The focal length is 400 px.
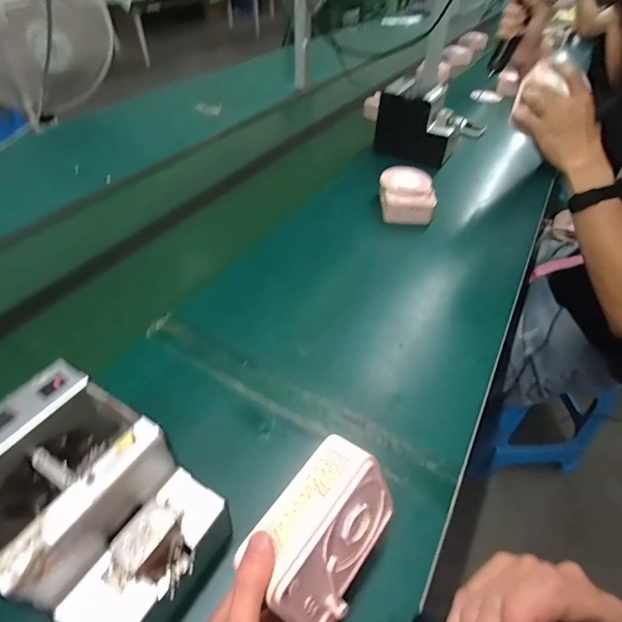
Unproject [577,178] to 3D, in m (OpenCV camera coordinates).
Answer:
(0.392, -0.194, 0.586)

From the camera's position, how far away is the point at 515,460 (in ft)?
3.67

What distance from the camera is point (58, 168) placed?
1.28 m

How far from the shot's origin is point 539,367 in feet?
2.70

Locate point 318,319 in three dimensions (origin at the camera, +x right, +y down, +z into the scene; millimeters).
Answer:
(16, 19, 914)

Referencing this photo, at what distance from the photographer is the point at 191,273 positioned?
0.90 m

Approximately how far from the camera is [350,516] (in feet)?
1.03

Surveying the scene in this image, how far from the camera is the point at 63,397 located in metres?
0.32

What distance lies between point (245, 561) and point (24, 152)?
4.672 ft

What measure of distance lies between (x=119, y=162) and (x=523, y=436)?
1631 mm

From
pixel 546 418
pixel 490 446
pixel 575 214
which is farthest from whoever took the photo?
pixel 546 418

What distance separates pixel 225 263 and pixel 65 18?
0.79 m

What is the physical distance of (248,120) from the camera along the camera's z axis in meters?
1.40

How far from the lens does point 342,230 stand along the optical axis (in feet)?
2.84

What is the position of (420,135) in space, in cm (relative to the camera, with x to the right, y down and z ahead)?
(25.7, -41.1, 93.6)

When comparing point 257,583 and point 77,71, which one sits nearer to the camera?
point 257,583

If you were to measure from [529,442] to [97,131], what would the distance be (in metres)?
1.74

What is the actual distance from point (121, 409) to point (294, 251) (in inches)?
24.31

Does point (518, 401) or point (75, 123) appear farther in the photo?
point (75, 123)

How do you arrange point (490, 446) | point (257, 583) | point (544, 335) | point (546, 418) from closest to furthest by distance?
point (257, 583)
point (544, 335)
point (490, 446)
point (546, 418)

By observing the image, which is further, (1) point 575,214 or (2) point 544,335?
(2) point 544,335

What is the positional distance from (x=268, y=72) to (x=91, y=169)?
0.67 m

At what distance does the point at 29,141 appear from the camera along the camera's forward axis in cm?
122.3
